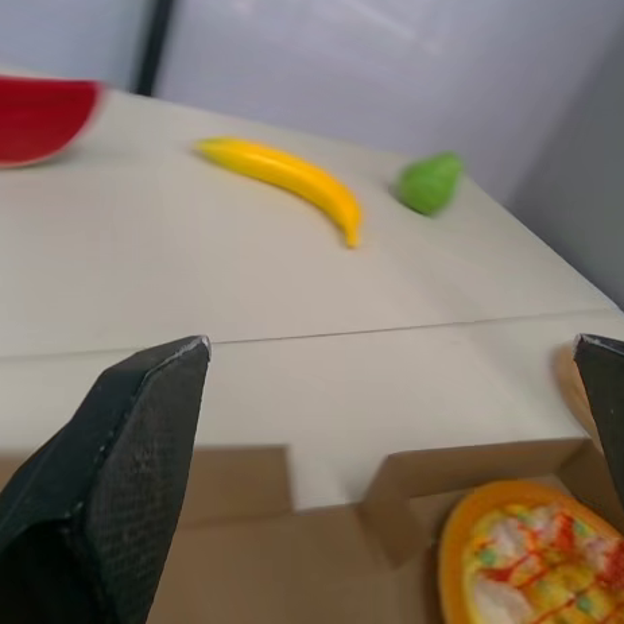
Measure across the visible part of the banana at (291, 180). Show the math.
Actual size: about 16.9 cm
Edge pixels: (222, 137), (359, 223)
Size in pixels = sqrt((359 - 222)^2 + (223 - 137)^2) = 162 px
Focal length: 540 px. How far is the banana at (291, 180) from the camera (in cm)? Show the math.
Distance = focal length * actual size / size in pixels = 540 * 16.9 / 162 = 56.3 cm
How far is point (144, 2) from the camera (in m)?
0.722
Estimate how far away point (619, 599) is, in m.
0.285
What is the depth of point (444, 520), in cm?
30.7
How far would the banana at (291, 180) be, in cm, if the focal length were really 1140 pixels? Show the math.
Distance = focal length * actual size / size in pixels = 1140 * 16.9 / 162 = 118.9 cm
